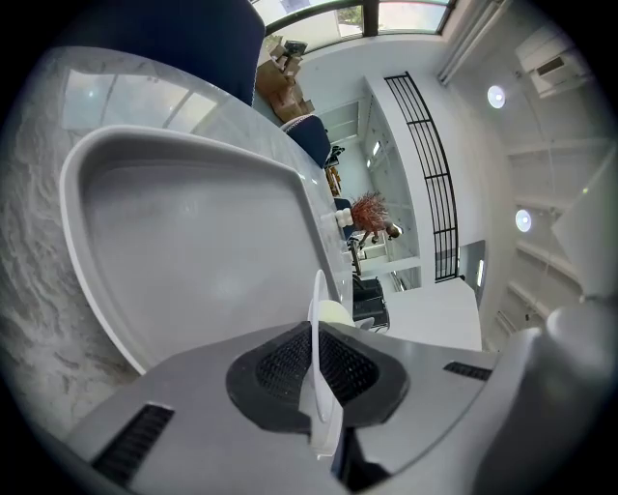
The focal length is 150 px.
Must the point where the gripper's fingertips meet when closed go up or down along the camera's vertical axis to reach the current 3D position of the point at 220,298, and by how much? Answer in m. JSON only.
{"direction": "up", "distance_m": 0.022}

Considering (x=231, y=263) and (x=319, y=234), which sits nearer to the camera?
(x=231, y=263)

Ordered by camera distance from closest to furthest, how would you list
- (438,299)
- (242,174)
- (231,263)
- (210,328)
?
(210,328) → (231,263) → (242,174) → (438,299)

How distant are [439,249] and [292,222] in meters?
4.791

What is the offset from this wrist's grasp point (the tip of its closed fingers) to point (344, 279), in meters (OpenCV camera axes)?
(0.121, 0.061, 0.445)

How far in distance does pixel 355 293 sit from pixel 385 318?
866 mm

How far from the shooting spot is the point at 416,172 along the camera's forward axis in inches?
114.27

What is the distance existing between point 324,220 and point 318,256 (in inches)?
9.04

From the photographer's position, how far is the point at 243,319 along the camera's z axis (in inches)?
3.86

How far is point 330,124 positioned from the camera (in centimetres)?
439.0

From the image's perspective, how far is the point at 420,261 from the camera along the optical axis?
3491 millimetres

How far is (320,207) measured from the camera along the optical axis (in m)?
0.445

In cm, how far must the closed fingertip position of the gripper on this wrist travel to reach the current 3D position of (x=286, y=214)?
14.0

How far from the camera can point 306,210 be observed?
24.4 centimetres

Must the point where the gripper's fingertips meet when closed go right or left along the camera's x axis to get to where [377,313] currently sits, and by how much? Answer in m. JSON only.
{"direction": "right", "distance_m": 1.328}

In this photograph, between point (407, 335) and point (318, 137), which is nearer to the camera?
point (318, 137)

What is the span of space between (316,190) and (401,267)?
162.62 inches

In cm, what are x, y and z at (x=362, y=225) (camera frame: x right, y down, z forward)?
(25.2, -12.2, 68.6)

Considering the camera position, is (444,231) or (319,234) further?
(444,231)

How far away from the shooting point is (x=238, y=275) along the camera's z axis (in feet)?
0.342

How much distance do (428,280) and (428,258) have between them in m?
0.703

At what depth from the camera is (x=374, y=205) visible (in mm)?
632

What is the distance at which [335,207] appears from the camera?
82.3 centimetres

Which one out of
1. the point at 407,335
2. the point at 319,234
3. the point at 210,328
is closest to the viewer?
the point at 210,328

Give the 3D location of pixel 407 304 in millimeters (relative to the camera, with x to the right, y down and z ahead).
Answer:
(2495, 1380, 3242)

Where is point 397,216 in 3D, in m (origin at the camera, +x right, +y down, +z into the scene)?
(2.985, -1.197, 4.564)

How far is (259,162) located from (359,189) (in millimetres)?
6762
